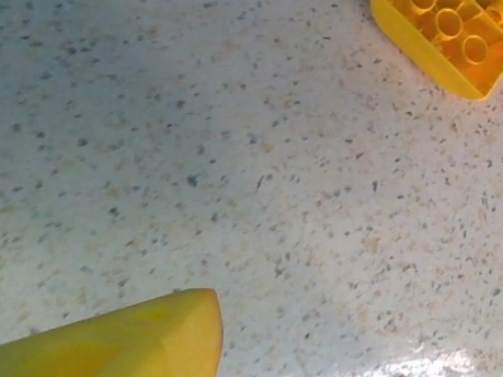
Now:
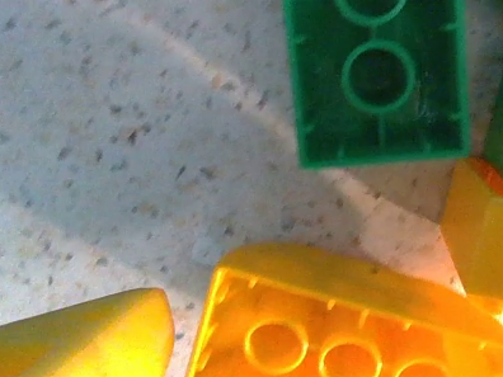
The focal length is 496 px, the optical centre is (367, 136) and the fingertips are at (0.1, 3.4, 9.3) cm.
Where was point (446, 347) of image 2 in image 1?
[488, 35]
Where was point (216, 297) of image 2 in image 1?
out of view
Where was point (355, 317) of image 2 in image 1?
[456, 3]
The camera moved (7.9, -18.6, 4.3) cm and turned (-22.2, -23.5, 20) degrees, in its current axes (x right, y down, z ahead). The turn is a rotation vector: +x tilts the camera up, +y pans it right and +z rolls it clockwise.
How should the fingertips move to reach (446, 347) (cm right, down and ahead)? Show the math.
Match in image 1: (488, 35)
Lens distortion: small
Corrected for the turn = (488, 35) rotated by (22.2, 23.5, -20) degrees = (691, -351)
Parallax in y = -351 - 347 = -698 px
Pixels from centre = -351 - 136 = -487 px
Depth = (focal length × move down - pixels from centre × move ahead) / parallax = (496 × (-18.6) - (-487) × 4.3) / (-698) = (-9225.6 - (-2094.1)) / (-698) = -7131.5 / (-698) = 10.2 cm
Right of the camera = (x - centre x) × depth / focal length = (446 - 367) × 10.2 / 496 = 1.6 cm
Down from the camera = (y - centre y) × depth / focal length = (347 - 136) × 10.2 / 496 = 4.3 cm
Offset = (right, down, depth) - fingertips = (1.6, 4.3, 10.2) - (0.1, 3.4, 9.3) = (1.5, 0.9, 0.9) cm
Would closing now pinch that exact spot? maybe
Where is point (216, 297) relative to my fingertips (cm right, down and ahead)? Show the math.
Match in image 1: out of view, so can't triangulate
Depth by eye ≈ 9.8 cm
Right of the camera = (x - centre x) × depth / focal length = (216 - 367) × 9.8 / 496 = -3.0 cm
Down from the camera = (y - centre y) × depth / focal length = (297 - 136) × 9.8 / 496 = 3.2 cm
Offset = (right, down, depth) - fingertips = (-3.0, 3.2, 9.8) - (0.1, 3.4, 9.3) = (-3.1, -0.2, 0.5) cm
Would closing now pinch that exact spot? maybe
